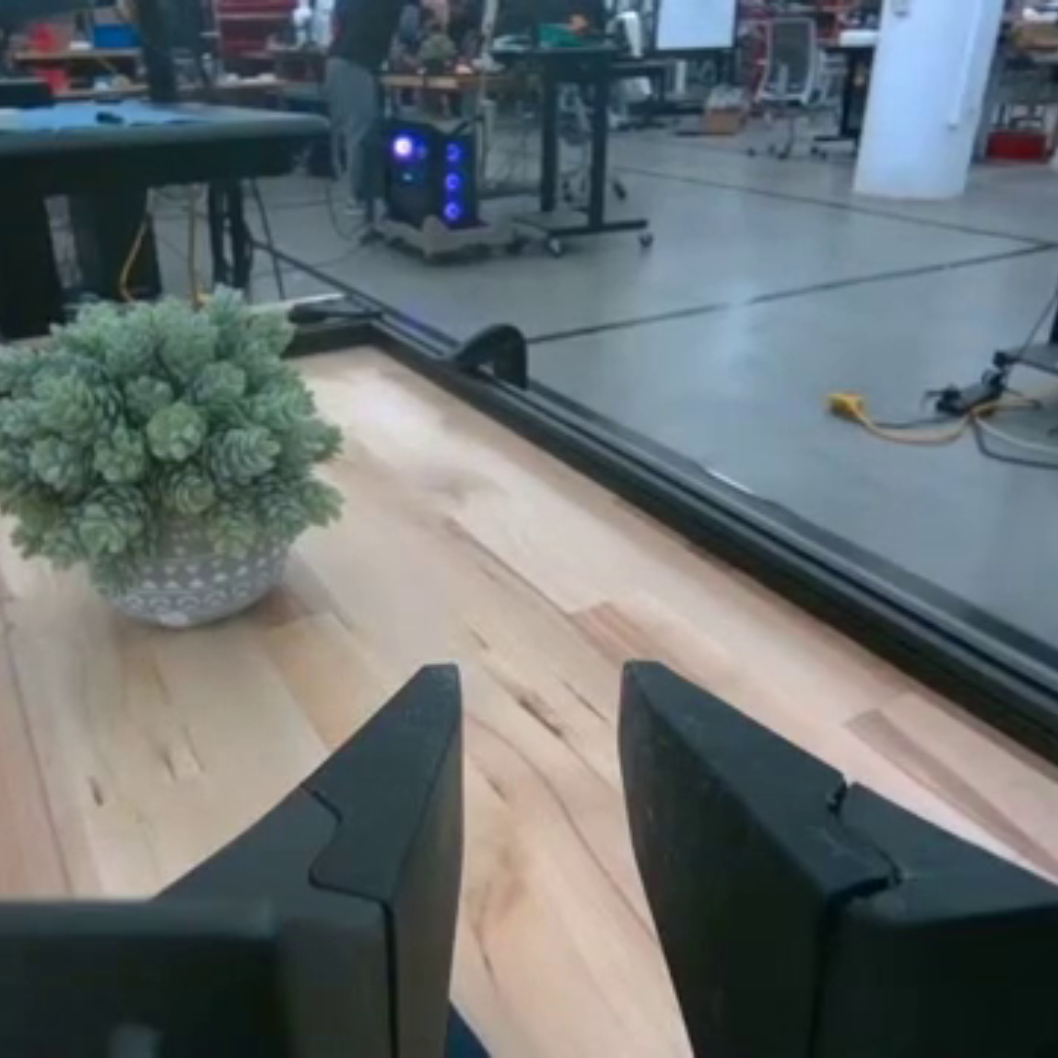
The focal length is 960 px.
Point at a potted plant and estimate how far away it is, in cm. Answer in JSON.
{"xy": [148, 439], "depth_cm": 35.4}
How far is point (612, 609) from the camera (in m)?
0.443
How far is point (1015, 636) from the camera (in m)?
0.404
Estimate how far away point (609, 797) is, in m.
0.335
